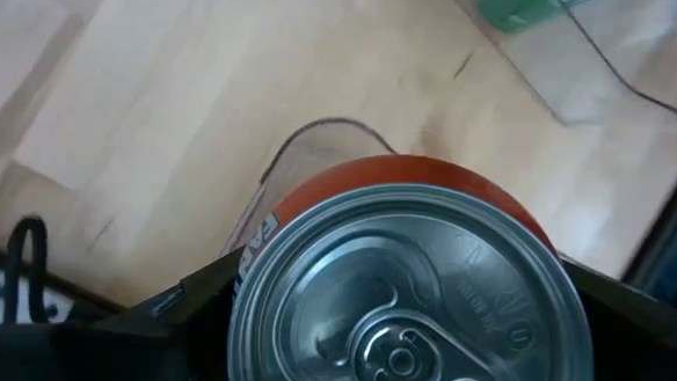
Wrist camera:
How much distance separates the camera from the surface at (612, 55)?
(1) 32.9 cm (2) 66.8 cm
1
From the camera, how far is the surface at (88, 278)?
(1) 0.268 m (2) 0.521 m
1
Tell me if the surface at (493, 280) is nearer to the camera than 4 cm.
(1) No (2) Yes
1
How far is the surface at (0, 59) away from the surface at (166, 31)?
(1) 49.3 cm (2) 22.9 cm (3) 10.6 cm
3
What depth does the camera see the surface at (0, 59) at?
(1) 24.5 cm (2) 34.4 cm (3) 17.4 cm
1
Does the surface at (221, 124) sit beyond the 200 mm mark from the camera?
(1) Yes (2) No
1
